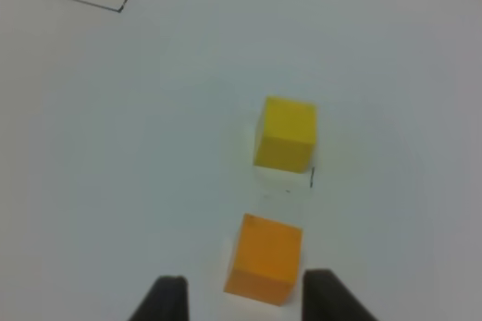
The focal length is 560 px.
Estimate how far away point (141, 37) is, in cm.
51.3
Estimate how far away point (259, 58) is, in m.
0.524
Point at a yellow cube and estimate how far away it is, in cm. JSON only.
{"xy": [286, 131], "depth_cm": 41.8}
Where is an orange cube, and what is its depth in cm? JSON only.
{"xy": [265, 257], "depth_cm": 35.5}
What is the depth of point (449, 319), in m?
0.394
